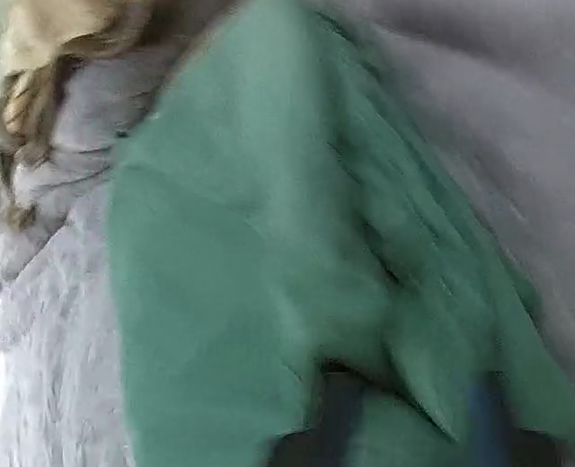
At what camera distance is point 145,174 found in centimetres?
37.9

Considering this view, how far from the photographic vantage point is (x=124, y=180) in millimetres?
405

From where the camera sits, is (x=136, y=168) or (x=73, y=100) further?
(x=73, y=100)

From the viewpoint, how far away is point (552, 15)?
0.212m

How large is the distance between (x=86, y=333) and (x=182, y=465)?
0.869ft

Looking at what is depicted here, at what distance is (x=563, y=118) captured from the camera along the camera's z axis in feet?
0.632

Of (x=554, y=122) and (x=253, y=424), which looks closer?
(x=554, y=122)

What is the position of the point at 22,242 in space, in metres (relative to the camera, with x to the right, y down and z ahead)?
(-0.415, 0.010, 0.793)

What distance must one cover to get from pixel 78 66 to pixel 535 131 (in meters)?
0.487

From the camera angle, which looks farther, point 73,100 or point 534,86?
point 73,100

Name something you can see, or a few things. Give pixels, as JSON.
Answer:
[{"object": "green garment", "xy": [261, 283]}]

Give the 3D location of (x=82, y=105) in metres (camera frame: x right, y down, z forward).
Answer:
(-0.235, -0.141, 0.584)

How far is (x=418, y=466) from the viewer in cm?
19.2

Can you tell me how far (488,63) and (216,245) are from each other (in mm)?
172

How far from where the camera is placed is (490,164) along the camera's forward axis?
21.2cm

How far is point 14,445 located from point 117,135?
1.467 ft

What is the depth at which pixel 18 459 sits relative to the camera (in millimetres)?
650

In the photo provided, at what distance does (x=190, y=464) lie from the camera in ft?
0.958
